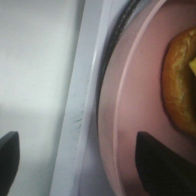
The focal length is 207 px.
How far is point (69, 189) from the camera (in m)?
0.154
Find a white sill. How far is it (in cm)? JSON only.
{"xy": [78, 104], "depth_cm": 16.2}
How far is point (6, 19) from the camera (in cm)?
16.5
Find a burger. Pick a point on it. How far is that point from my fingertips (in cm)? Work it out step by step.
Where the fingertips would meet: at (79, 145), depth ≈ 12.0 cm
Burger: at (186, 85), depth ≈ 16.5 cm
Ahead = object depth − fingertip depth = 16.5 − 12.0 = 4.5 cm
Right of the fingertips ≈ 8.5 cm
Down from the fingertips ≈ -3.6 cm
Distance = √(ahead² + right² + down²) = √(4.5² + 8.5² + (-3.6)²) = 10.3 cm
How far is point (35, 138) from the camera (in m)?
0.188
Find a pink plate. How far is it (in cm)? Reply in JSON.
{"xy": [135, 108], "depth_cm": 17.3}
